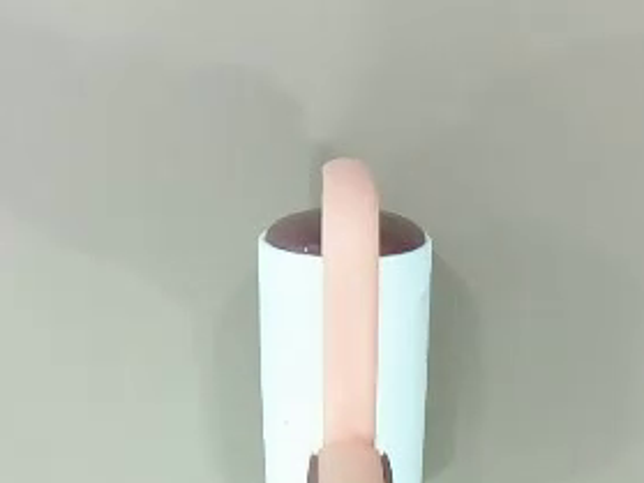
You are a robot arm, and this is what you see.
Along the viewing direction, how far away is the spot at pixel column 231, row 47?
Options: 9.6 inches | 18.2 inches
9.6 inches
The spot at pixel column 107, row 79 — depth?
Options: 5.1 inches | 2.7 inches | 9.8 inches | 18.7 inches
9.8 inches
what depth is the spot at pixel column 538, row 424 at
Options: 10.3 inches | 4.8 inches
10.3 inches
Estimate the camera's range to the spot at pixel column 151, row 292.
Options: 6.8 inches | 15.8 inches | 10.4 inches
10.4 inches
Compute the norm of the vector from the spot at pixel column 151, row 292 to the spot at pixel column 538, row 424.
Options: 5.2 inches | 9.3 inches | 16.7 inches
5.2 inches
